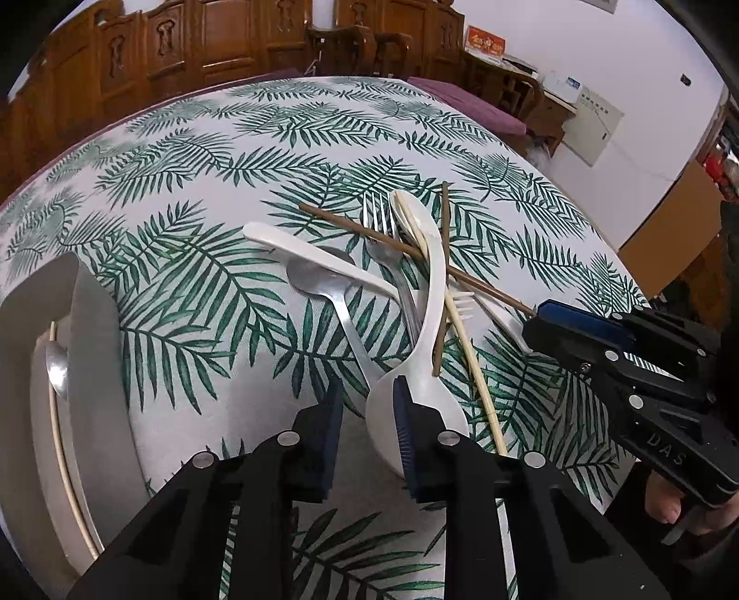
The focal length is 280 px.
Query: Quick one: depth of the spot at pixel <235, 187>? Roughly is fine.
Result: about 22 centimetres
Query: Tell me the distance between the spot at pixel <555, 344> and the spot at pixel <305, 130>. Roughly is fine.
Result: about 34 centimetres
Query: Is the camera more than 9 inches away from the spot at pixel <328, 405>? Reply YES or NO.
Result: NO
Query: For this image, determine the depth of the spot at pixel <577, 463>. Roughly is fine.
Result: about 14 centimetres
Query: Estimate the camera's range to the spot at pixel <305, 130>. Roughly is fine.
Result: about 29 centimetres
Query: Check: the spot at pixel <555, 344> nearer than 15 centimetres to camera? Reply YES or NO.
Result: YES
